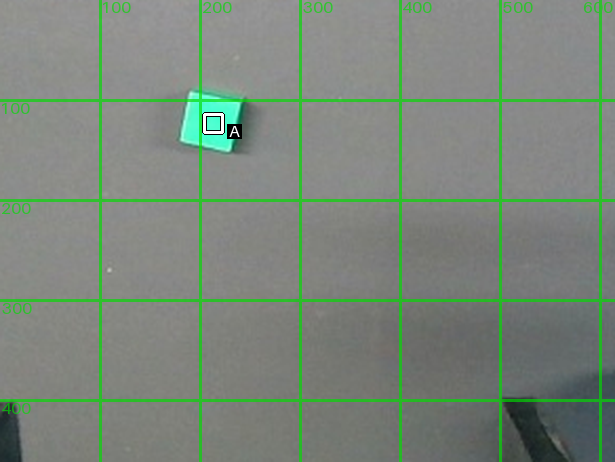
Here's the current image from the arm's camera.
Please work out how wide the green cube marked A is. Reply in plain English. To fit around the green cube marked A, the fingers should spread 39 mm.
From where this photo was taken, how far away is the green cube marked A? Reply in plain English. The green cube marked A is at a depth of 562 mm.
